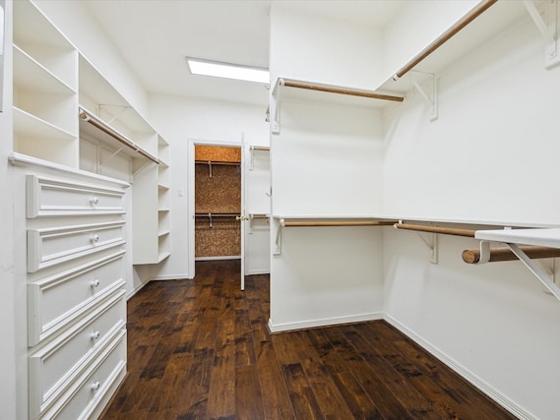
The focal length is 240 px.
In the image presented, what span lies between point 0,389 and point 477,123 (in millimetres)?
2269

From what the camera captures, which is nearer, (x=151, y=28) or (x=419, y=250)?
(x=419, y=250)

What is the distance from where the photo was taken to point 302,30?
6.56 feet

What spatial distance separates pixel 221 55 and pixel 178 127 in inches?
49.5

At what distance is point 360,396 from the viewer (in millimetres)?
1276

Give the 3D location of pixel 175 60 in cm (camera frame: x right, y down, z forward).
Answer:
(-113, -164, 272)

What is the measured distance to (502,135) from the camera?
119cm

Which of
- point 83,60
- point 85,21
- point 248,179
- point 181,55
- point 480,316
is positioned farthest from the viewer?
point 248,179

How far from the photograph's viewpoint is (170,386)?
1.40 m

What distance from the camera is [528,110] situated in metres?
1.09

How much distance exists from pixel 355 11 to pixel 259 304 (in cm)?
282

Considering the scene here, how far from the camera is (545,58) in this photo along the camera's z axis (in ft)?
3.33

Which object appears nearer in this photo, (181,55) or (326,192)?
(326,192)

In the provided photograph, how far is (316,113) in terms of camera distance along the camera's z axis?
2044mm

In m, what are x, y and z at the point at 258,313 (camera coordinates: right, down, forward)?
(-0.20, 1.00, 2.35)

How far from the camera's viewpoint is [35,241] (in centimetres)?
85

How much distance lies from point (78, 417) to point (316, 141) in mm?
2097

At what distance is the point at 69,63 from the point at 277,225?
166cm

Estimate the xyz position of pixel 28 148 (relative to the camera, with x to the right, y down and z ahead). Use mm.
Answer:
(-1473, -364, 1494)

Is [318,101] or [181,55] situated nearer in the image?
[318,101]

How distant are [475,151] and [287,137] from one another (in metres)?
1.27

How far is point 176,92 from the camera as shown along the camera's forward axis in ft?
11.2

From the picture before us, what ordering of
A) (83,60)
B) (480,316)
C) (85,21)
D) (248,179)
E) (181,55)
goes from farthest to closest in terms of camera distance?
1. (248,179)
2. (181,55)
3. (85,21)
4. (83,60)
5. (480,316)
